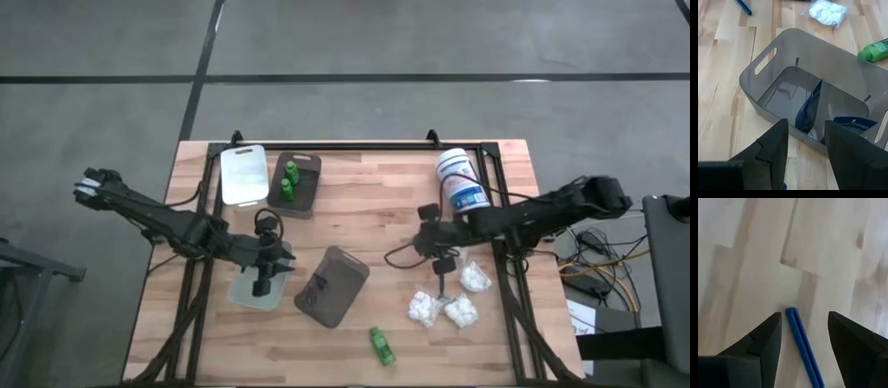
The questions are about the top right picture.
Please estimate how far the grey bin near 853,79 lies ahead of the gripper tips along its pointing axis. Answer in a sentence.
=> Along where the gripper points, the separation between its tips and the grey bin near 853,79 is 18.2 centimetres.
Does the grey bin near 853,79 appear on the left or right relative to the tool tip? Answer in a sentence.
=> Measured against the claw, the grey bin near 853,79 lies right.
